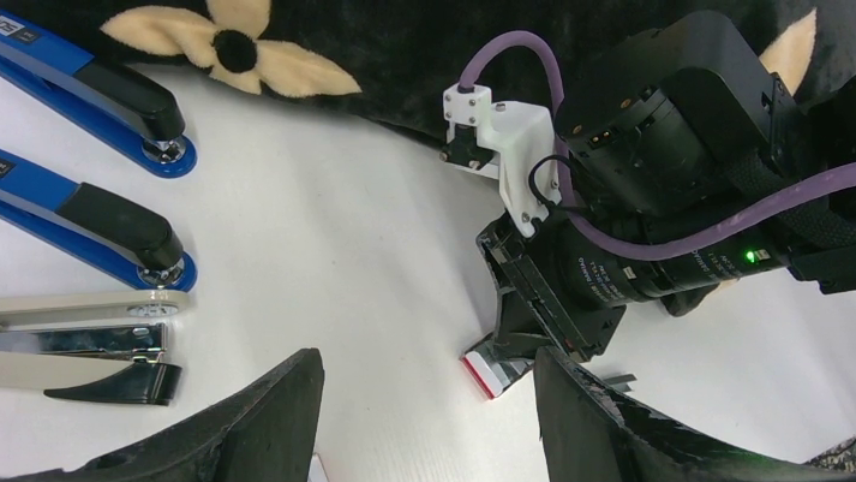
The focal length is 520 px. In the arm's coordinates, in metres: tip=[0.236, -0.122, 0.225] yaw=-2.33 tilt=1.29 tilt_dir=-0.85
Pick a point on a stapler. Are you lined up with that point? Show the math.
Stapler: pixel (95, 90)
Where the gripper would land if it went straight down: (337, 439)
Offset right in the image ≈ -0.171 m
Offset up in the image ≈ 0.202 m
Image right, in the arm's axes = (cos(yaw), sin(yaw)) = (cos(-2.33), sin(-2.33)) = (-0.688, -0.725)
Image up, in the arm's axes = (-sin(yaw), cos(yaw)) = (0.725, -0.688)
Move = offset right × image right + offset up × image up = -0.171 × (-0.688, -0.725) + 0.202 × (0.725, -0.688) = (0.264, -0.015) m
Target = tip + move = (0.236, -0.122) + (0.264, -0.015) = (0.500, -0.137) m
Length of the move = √(0.264² + (-0.015)²) = 0.264 m
Lined up (within 0.02 m)? 0.264 ≥ 0.02, so no
